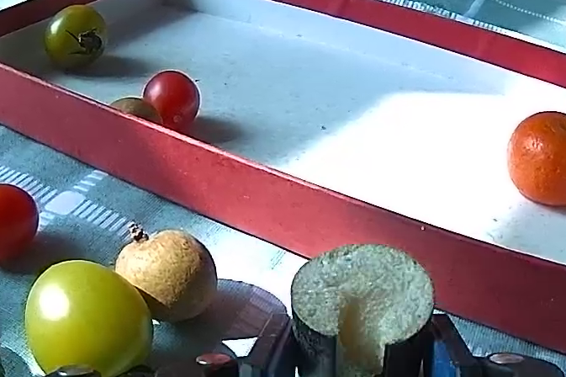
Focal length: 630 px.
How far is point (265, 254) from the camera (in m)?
0.215
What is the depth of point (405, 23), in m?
0.358
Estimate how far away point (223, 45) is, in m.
0.355
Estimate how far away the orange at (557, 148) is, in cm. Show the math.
Actual span ≈ 4.0 cm
Edge pixels: (557, 112), (557, 206)
Apparent span = 206 − 112 = 94 px
Depth = focal length × actual span / apparent span = 630 × 4.0 / 94 = 26.8 cm
